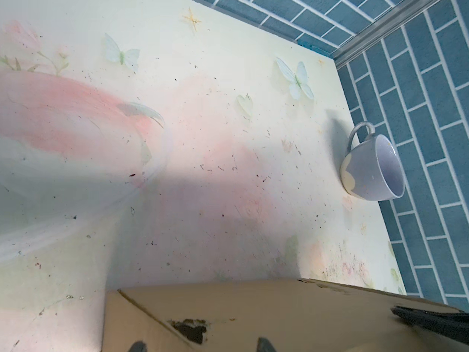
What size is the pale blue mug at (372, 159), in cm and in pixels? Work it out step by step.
Actual size: about 13.9 cm
Edges: (372, 124), (372, 200)
Apparent size = 200 - 124 = 76 px
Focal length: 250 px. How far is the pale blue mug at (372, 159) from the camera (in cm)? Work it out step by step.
Depth = focal length * actual size / apparent size = 250 * 13.9 / 76 = 45.7 cm
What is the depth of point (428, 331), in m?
0.176
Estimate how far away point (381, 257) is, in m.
0.555
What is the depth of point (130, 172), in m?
0.264
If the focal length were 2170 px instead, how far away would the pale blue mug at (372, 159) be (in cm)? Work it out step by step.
Depth = focal length * actual size / apparent size = 2170 * 13.9 / 76 = 396.9 cm
